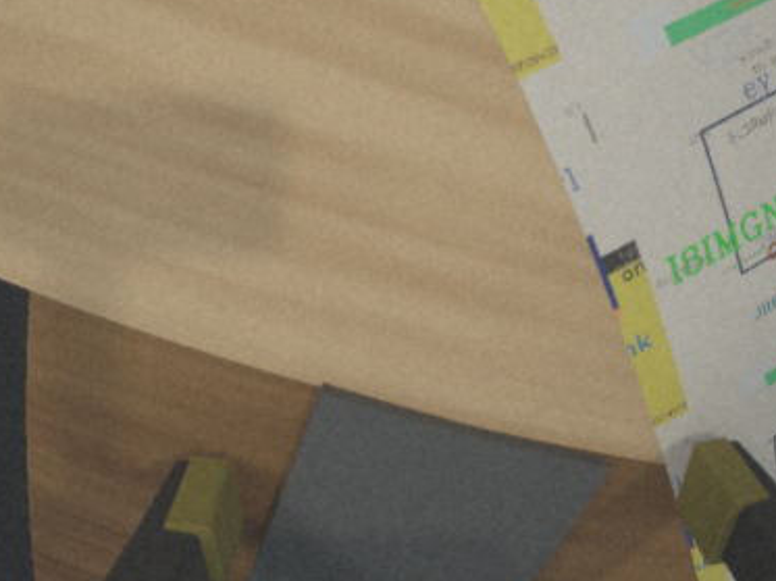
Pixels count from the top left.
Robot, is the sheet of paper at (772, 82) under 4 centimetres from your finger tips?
no
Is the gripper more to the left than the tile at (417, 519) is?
no
